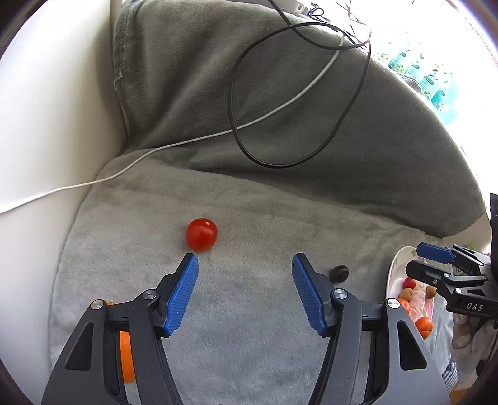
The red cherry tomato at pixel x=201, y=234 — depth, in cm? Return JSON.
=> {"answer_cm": 17.2}
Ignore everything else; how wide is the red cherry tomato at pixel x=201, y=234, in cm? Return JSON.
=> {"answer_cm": 3.0}
